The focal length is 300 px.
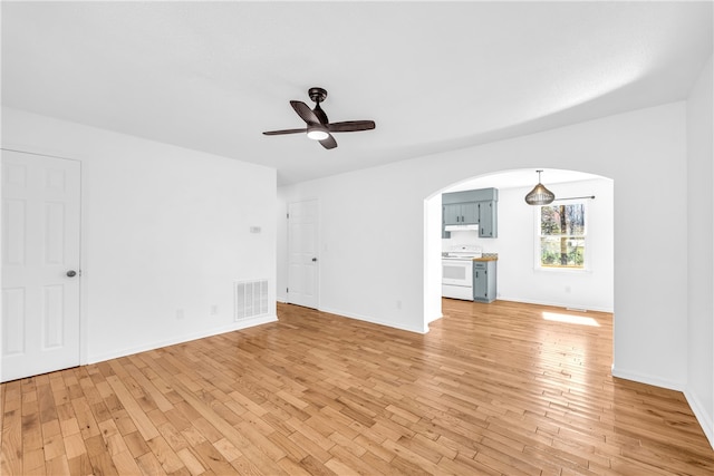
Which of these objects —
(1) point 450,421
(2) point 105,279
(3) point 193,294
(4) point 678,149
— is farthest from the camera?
(3) point 193,294

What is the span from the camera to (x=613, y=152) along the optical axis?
2.97 metres

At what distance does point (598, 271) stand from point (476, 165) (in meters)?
3.87

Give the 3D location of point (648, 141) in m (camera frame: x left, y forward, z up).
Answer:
(-2.74, 2.80, 0.91)

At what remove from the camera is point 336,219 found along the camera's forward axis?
5.46 m

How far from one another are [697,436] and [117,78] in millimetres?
4903

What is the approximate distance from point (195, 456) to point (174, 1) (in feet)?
8.52

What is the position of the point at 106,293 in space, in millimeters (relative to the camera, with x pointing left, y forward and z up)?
(2802, 3346, -624)

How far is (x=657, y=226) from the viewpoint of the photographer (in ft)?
9.06

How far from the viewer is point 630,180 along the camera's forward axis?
2.89 metres

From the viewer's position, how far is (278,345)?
383 cm

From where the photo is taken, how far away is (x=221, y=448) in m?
1.92

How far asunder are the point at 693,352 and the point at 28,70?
5.65 meters

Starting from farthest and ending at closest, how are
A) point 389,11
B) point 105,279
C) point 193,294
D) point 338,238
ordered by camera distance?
1. point 338,238
2. point 193,294
3. point 105,279
4. point 389,11

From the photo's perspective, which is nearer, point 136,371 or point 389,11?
point 389,11

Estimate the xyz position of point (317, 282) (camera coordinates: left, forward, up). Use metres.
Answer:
(0.76, 5.77, -0.86)

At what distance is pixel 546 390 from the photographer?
2.67 m

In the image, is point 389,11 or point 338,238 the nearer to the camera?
point 389,11

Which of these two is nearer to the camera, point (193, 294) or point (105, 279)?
point (105, 279)

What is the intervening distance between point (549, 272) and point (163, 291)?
687 centimetres

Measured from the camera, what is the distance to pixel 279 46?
189 centimetres

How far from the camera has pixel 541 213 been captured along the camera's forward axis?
6348 millimetres

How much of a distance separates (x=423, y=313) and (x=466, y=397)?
1.79 meters
